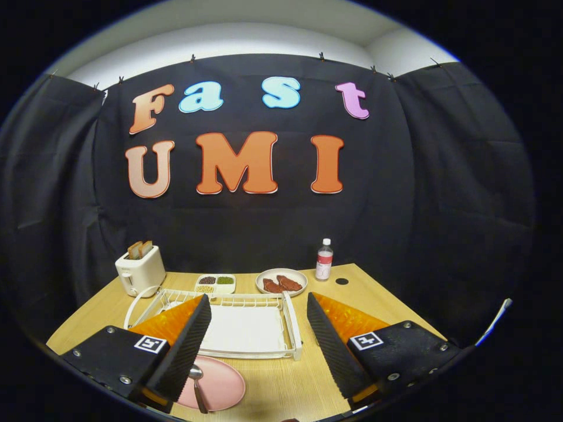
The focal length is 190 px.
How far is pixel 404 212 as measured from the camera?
0.867 metres

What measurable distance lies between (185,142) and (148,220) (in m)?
0.453

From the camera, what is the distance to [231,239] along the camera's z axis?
0.811 meters

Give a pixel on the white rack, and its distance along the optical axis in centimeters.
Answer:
[251,325], 42.7 centimeters

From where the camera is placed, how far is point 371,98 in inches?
32.07

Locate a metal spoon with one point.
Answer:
[196,375]

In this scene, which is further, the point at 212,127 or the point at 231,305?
the point at 212,127

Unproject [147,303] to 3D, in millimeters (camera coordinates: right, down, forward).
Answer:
(-428, 348, 443)

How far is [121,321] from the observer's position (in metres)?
0.312

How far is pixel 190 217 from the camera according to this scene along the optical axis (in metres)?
0.771

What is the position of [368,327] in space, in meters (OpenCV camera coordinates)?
(0.055, 0.077, 0.085)

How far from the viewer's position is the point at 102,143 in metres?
0.600

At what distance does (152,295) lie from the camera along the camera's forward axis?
1.606 feet

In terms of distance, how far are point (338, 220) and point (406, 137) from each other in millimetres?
675

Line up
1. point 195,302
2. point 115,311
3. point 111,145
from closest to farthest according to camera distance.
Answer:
1. point 195,302
2. point 115,311
3. point 111,145

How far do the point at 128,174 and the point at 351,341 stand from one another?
1.015 metres

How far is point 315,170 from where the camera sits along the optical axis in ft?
2.695

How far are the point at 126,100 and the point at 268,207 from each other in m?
1.032

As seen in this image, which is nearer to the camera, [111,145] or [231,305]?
[231,305]
